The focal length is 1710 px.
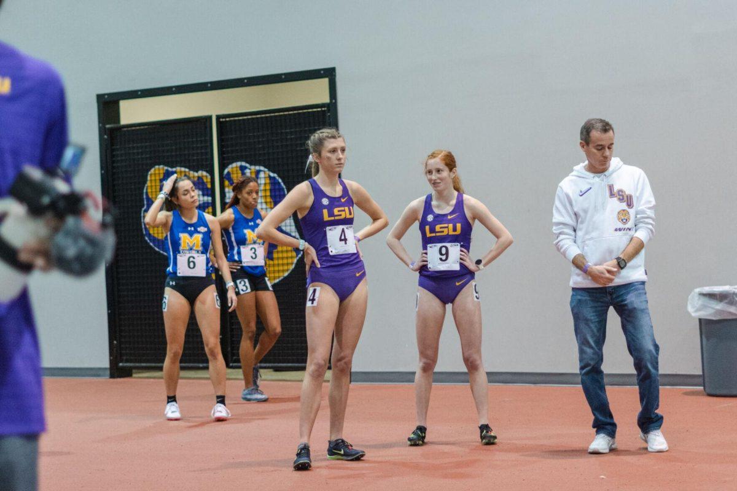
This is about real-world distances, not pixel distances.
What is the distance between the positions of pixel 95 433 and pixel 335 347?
3.33 metres

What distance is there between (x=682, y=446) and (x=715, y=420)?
1.73m

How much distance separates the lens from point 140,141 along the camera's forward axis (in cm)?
1864

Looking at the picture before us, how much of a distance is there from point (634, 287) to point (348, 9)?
830 cm

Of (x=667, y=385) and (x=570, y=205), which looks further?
(x=667, y=385)

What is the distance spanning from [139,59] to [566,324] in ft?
20.1

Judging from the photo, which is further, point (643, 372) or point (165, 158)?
point (165, 158)

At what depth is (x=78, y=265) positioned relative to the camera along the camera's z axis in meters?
2.64

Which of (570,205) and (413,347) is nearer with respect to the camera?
(570,205)

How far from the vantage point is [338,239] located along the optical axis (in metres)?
9.12

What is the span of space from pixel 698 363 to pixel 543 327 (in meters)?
1.65

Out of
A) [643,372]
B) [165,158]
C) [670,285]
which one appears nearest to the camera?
[643,372]

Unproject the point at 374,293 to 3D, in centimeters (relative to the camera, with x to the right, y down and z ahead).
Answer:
(6, 46, 1659)

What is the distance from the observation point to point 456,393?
14664 mm

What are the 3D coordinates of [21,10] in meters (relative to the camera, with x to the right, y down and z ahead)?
(-3.98, -2.70, 19.64)

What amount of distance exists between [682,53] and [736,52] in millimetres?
480

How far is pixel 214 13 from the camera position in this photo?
17906 millimetres

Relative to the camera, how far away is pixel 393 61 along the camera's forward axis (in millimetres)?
16344

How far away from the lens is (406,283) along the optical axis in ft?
53.7

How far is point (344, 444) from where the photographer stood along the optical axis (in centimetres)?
928

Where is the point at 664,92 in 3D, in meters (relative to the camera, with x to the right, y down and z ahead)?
(2.48, -1.28, 14.35)

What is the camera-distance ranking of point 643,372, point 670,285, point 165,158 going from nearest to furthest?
point 643,372, point 670,285, point 165,158

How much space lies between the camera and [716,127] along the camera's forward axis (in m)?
14.1
